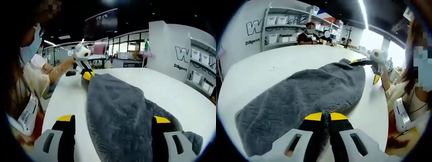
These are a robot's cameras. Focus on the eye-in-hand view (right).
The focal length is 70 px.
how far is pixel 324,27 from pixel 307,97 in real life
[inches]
142.9

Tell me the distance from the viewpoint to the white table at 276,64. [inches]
13.8

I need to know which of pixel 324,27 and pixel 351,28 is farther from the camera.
pixel 351,28

